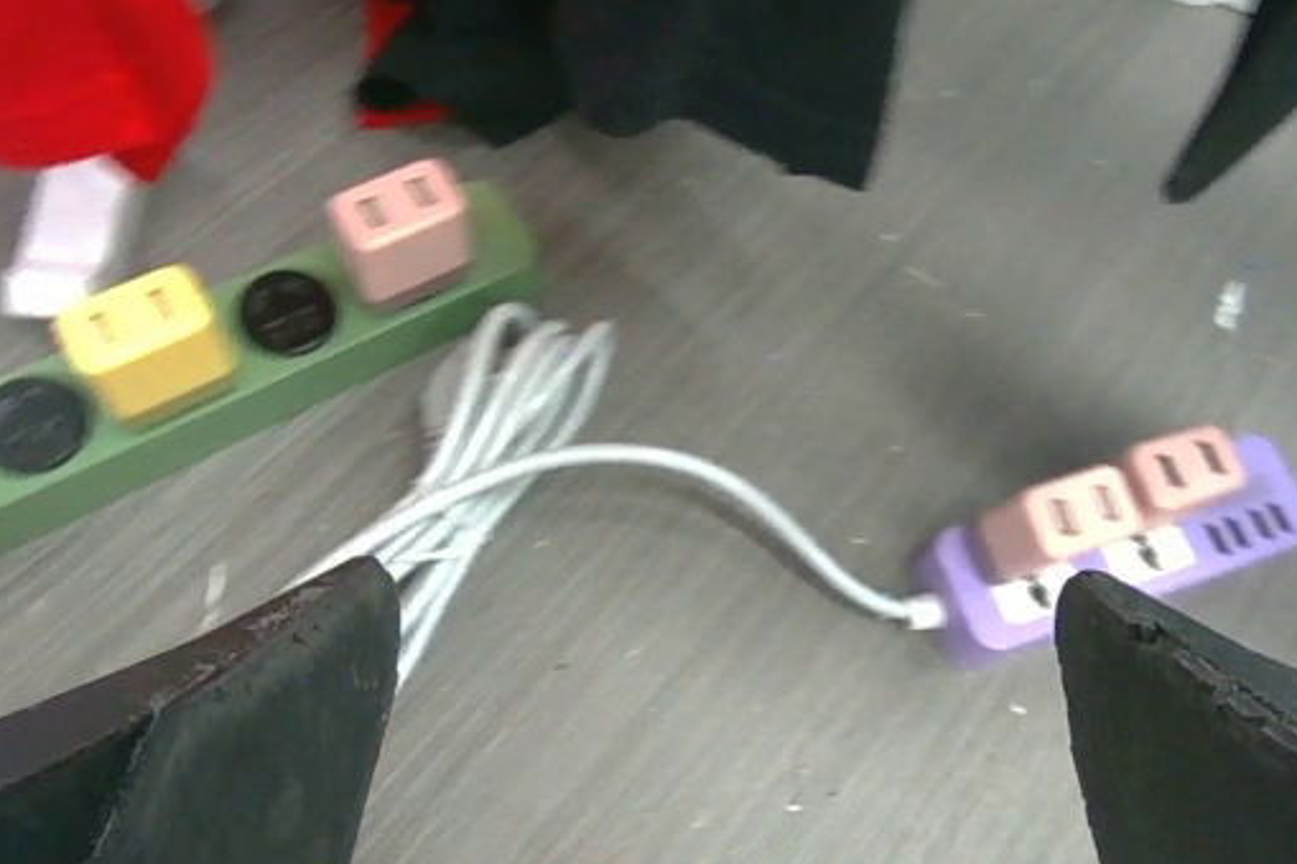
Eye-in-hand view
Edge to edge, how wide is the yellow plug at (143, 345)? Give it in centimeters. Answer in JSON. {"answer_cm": 4.2}
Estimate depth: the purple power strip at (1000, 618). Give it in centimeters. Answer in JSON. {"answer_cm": 39.6}
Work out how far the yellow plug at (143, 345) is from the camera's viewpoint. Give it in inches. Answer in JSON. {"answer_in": 13.0}
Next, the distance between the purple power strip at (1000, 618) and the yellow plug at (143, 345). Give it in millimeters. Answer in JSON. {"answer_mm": 296}
